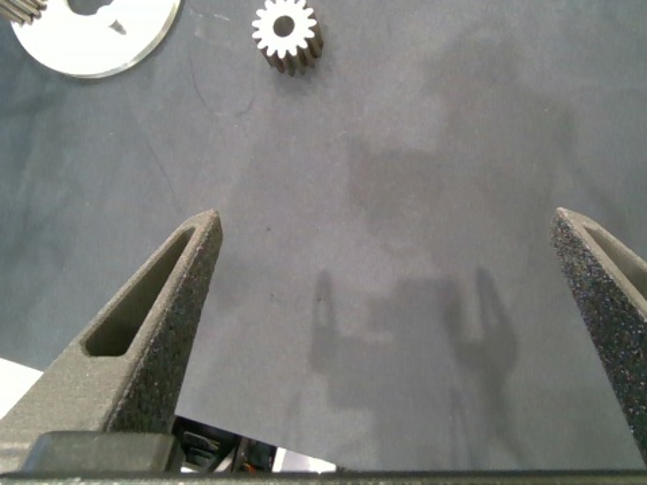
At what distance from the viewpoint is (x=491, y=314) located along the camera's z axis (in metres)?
0.270

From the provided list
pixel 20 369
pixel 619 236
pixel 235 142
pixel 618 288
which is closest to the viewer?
pixel 618 288

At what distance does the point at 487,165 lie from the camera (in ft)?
0.905

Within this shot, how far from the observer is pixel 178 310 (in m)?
0.096

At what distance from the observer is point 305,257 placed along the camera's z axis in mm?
295

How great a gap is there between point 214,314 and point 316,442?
0.358 feet

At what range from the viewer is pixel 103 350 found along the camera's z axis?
85 mm

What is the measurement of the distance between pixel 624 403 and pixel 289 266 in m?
0.227

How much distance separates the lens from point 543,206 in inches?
10.54

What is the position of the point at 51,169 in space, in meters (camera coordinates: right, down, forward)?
(-0.203, -0.055, 0.336)

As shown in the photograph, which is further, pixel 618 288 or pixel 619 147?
pixel 619 147

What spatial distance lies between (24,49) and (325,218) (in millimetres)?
272

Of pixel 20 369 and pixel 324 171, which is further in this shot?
pixel 20 369

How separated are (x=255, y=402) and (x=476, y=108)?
243 mm

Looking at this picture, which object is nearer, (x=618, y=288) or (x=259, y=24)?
(x=618, y=288)

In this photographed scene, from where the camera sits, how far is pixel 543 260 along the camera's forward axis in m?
0.266

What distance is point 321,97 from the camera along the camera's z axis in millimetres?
299

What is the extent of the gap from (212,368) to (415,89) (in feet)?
0.765

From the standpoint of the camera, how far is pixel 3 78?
34.9cm

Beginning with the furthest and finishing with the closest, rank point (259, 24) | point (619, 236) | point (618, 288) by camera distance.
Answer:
point (259, 24)
point (619, 236)
point (618, 288)

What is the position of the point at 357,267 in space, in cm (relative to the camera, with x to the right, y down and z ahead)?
(2.3, 1.6, 28.8)

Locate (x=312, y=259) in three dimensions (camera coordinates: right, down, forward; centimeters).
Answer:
(-0.7, 1.1, 29.4)

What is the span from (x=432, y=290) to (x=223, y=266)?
0.466 ft
